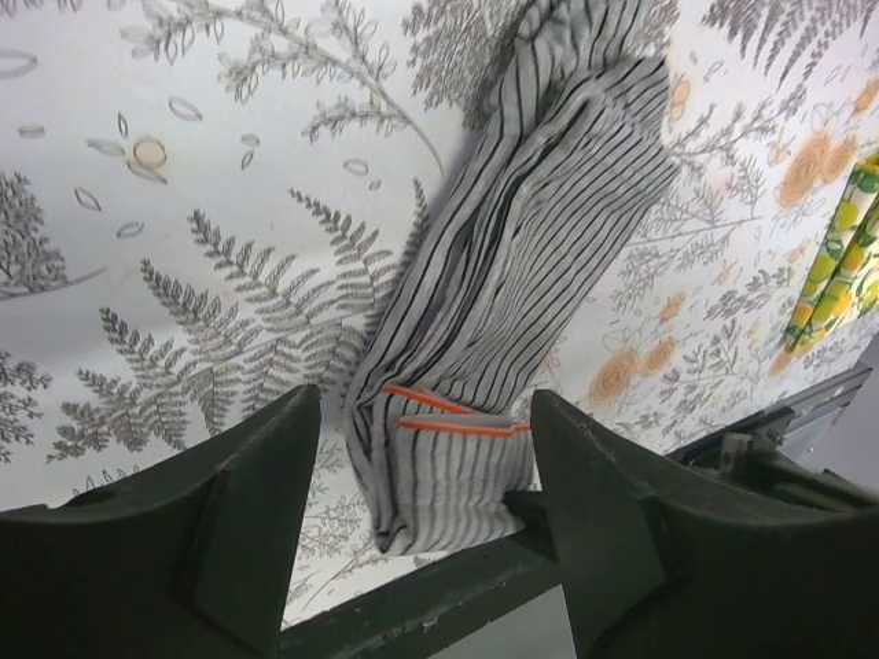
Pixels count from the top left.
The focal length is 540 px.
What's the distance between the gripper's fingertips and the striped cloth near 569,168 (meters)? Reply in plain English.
The striped cloth near 569,168 lies roughly 0.110m from the fingertips.

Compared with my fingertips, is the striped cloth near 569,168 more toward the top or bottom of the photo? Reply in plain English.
The striped cloth near 569,168 is nearer the top of the photo than the fingertips.

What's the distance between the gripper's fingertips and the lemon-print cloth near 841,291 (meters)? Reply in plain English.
The lemon-print cloth near 841,291 lies roughly 0.418m from the fingertips.

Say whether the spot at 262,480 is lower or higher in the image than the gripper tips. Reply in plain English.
The spot at 262,480 is lower in the image.

